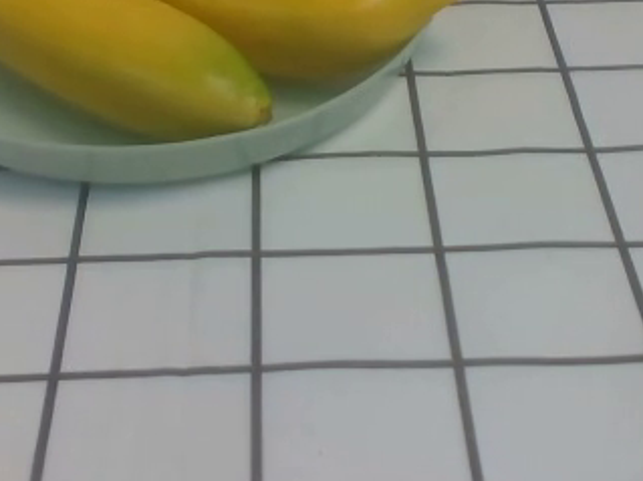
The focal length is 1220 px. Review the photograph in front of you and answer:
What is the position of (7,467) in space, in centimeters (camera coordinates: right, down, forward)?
(-7.0, 5.1, 27.6)

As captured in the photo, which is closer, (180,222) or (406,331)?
(406,331)

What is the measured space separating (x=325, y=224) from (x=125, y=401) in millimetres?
76

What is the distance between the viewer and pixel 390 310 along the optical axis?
307mm

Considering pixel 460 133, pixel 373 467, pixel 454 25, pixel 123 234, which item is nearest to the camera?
pixel 373 467

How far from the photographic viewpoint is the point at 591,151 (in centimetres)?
35.3

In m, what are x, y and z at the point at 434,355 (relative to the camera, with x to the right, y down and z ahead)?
(0.027, 0.028, 0.297)

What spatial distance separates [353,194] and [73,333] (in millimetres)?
86

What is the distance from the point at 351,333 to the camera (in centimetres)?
30.2

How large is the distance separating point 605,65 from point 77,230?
6.77 inches

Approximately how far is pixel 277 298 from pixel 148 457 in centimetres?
5.5

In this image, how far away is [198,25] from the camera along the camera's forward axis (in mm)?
343

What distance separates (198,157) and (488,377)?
0.099m

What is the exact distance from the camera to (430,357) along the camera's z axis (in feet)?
0.974

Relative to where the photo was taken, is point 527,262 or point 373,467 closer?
point 373,467

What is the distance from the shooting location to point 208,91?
13.06 inches

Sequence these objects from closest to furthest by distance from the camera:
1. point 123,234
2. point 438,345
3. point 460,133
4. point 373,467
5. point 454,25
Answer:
point 373,467, point 438,345, point 123,234, point 460,133, point 454,25

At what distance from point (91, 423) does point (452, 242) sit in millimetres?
105

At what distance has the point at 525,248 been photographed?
32.2 cm

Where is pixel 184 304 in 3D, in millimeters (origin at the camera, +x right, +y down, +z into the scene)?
(-35, 16, 310)

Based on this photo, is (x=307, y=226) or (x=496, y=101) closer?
(x=307, y=226)

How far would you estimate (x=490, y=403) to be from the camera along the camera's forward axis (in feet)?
0.942

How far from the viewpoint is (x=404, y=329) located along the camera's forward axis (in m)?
0.303
